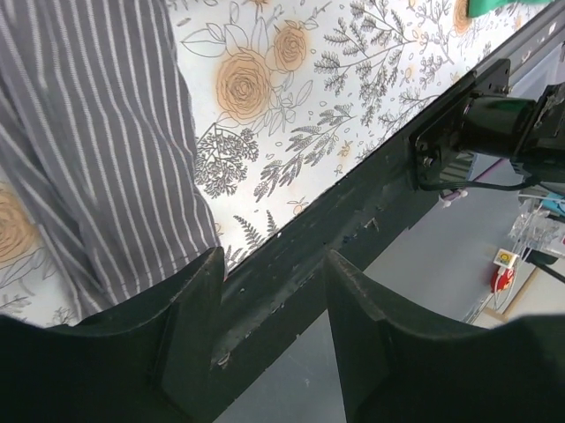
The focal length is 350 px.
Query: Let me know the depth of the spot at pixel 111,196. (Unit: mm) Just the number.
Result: 155
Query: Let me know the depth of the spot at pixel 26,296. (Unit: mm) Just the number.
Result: 169
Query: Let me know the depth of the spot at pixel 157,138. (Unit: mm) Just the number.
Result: 164
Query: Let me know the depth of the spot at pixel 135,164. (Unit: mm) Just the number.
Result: 158
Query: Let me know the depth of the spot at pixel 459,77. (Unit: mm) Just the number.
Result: 362
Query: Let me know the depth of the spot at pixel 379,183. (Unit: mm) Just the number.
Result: 333
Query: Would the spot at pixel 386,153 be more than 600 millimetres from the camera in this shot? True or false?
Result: False.
